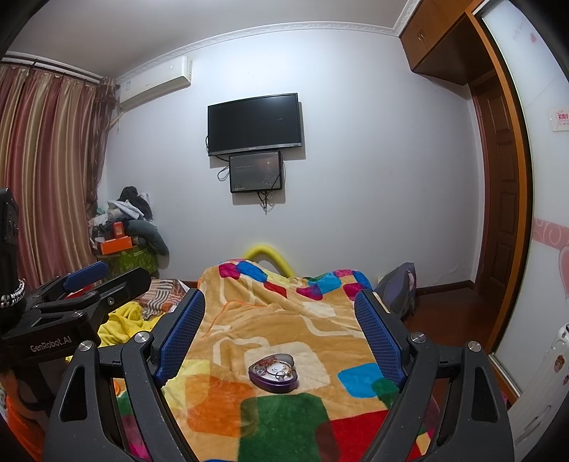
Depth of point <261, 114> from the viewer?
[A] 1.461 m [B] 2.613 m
A
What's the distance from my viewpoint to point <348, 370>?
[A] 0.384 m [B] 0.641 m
A
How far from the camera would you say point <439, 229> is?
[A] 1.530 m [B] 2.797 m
A
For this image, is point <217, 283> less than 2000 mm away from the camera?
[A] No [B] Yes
B
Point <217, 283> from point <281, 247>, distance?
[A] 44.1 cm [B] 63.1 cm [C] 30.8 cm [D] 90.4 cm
D
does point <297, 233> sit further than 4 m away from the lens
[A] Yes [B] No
B
